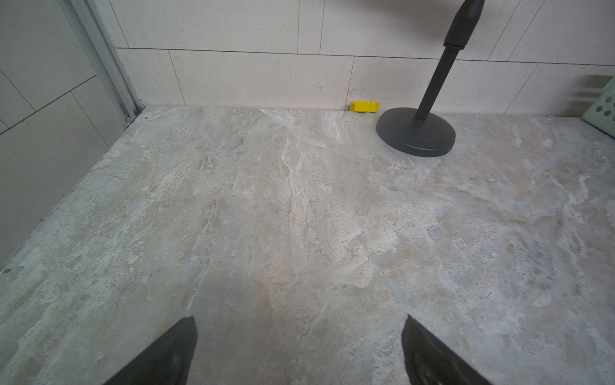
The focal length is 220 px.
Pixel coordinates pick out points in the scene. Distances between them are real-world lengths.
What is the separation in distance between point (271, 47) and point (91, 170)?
291 millimetres

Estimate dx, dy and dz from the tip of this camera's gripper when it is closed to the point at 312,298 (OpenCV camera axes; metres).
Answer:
(0.009, 0.022, 0.073)

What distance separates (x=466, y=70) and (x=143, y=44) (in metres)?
0.525

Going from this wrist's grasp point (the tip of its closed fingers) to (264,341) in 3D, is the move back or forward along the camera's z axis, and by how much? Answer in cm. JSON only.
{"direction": "forward", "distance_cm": 5.4}

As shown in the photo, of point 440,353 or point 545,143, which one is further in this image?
point 545,143

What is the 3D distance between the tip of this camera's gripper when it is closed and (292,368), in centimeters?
6.9

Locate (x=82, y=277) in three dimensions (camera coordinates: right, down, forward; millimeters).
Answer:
(-177, 59, 174)

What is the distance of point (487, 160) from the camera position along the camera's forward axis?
29.5cm

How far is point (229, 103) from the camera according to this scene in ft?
1.277

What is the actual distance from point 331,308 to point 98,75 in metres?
0.457

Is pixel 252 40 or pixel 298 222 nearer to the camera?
pixel 298 222

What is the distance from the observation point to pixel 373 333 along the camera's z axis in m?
0.154

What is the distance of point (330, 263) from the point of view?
0.619ft

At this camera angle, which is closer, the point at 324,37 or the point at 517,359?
the point at 517,359

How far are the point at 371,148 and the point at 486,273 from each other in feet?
0.605

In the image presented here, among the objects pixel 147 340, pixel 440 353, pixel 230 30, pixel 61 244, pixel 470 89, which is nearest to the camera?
pixel 440 353

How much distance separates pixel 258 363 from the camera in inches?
5.53

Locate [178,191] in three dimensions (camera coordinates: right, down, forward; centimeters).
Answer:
(-13.5, -0.8, 23.7)

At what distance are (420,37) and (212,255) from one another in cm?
41.5

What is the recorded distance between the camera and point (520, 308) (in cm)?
17.0

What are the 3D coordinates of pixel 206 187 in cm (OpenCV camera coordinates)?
(-10.7, -1.3, 24.3)

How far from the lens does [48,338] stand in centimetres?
14.6

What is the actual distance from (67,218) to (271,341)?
0.230 meters

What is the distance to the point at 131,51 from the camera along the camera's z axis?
336mm

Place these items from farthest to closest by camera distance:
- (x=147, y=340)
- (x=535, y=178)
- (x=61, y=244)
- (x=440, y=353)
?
(x=535, y=178), (x=61, y=244), (x=147, y=340), (x=440, y=353)

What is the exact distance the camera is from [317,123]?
34.2 centimetres

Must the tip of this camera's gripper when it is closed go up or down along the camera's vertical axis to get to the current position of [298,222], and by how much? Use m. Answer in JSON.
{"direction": "up", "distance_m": 0.028}
